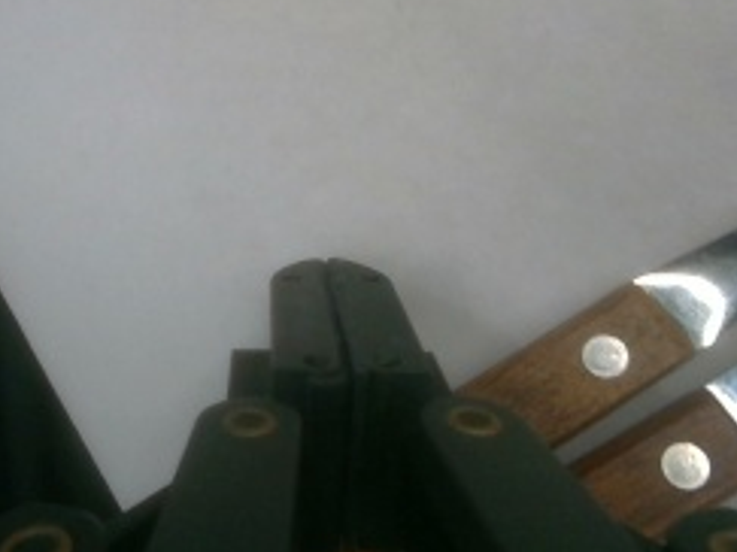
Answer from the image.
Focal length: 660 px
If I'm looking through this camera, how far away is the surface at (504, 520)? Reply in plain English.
Relative to the camera, the surface at (504, 520) sits at a depth of 6 cm.
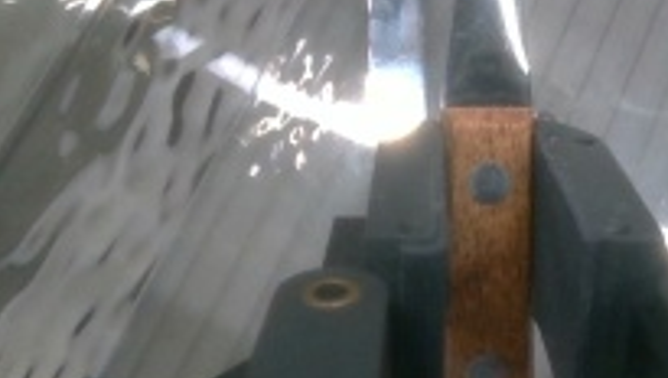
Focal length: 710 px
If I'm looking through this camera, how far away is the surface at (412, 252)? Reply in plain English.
Relative to the camera, the surface at (412, 252) sits at a depth of 7 cm.
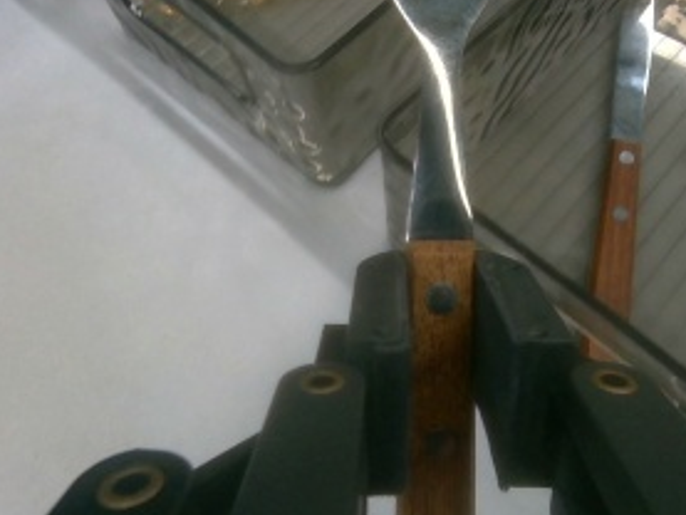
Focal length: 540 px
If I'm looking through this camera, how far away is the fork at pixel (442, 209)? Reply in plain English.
Relative to the camera, the fork at pixel (442, 209) sits at a depth of 9 cm.
